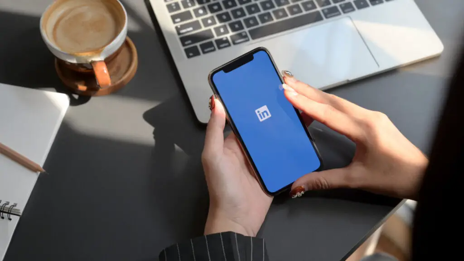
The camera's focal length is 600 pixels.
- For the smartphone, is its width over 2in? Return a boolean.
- True
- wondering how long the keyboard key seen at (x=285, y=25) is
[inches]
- About 3.6in
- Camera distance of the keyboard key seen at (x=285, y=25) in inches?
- About 29.2in
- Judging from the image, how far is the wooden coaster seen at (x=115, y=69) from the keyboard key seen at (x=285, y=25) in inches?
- About 8.5in
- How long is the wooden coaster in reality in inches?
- About 3.5in
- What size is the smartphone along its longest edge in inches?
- About 6.0in
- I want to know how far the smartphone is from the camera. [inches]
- About 26.5in
